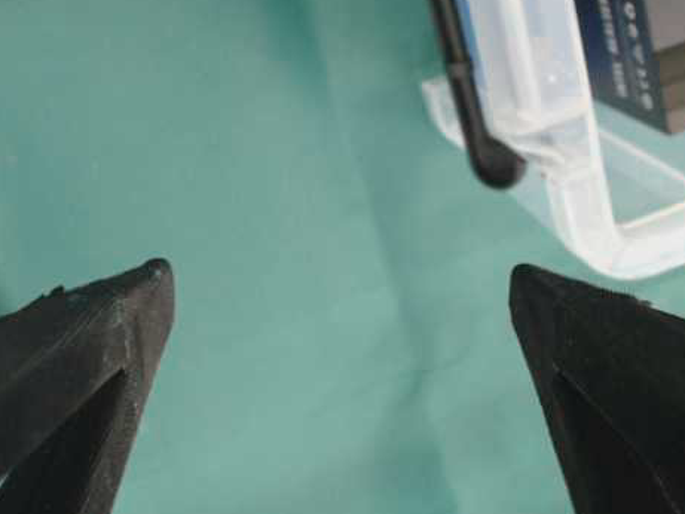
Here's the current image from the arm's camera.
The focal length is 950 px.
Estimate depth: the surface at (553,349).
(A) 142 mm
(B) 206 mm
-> A
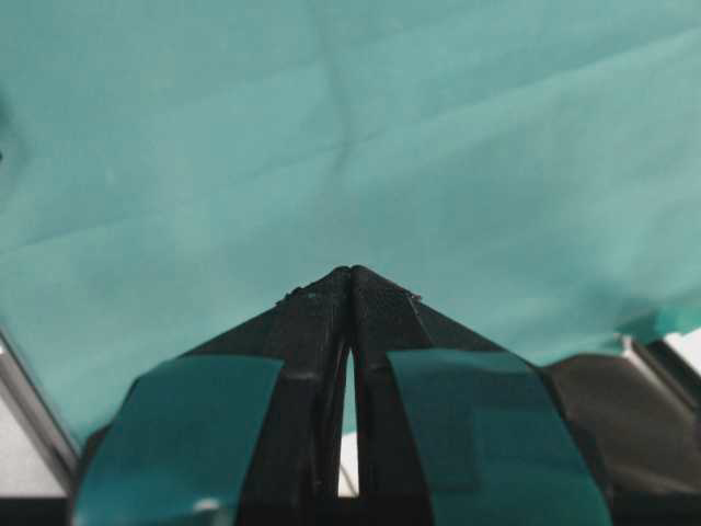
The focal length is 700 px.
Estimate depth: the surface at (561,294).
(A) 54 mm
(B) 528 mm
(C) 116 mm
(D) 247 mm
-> B
